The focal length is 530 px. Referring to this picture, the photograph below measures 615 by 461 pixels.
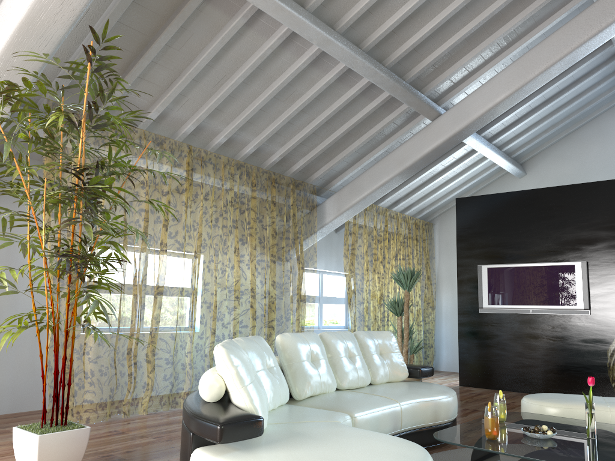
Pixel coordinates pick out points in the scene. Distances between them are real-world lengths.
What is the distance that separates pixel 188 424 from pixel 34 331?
3.27m

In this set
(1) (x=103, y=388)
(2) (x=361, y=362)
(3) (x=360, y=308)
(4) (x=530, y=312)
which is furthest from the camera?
(3) (x=360, y=308)

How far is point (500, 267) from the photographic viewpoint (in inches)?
277

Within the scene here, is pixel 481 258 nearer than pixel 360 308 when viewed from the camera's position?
Yes

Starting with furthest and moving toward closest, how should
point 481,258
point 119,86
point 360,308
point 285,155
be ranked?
1. point 360,308
2. point 481,258
3. point 285,155
4. point 119,86

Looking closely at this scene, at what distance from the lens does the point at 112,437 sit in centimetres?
388

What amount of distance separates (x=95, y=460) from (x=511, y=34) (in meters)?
5.55

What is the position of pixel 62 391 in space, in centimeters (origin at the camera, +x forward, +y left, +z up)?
(302, 139, -91)

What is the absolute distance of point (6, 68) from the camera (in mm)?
3363

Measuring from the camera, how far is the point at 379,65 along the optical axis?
525 centimetres

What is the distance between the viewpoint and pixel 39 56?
307 centimetres

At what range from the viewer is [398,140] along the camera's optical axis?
6.76m

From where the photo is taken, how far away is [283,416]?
2846mm

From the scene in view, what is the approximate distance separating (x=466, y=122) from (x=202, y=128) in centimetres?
290

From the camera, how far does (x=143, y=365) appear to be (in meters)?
8.99

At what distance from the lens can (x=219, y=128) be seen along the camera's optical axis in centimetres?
549

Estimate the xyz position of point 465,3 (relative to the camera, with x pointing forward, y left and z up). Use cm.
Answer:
(499, -148, 213)

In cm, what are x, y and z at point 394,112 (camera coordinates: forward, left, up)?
(627, -103, 139)

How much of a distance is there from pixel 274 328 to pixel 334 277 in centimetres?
442

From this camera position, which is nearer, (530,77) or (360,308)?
(530,77)

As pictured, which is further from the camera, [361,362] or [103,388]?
[103,388]

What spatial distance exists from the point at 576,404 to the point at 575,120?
5.71m

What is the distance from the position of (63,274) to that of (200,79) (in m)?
2.34
